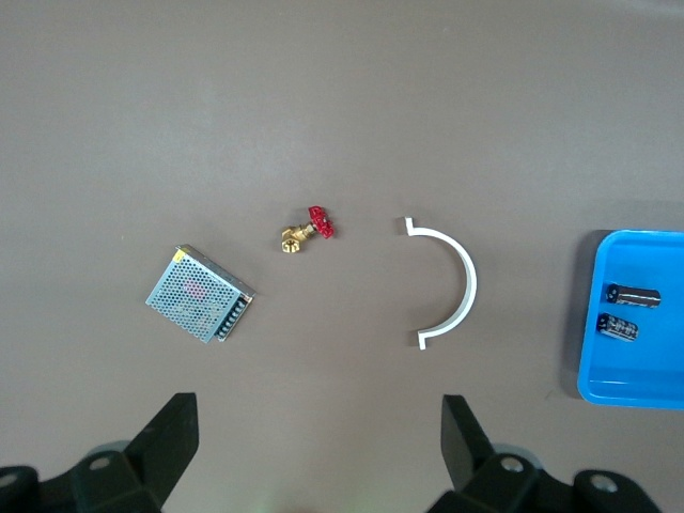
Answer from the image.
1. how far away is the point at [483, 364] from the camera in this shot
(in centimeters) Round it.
64
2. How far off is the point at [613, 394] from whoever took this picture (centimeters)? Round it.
62
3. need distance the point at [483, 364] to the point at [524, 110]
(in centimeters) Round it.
38
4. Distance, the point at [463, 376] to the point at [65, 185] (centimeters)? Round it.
68
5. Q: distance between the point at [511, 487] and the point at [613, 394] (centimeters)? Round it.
66
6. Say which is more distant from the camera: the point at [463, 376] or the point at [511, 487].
point at [463, 376]
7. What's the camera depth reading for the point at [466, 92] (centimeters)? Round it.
58
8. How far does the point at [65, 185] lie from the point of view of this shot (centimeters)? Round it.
62
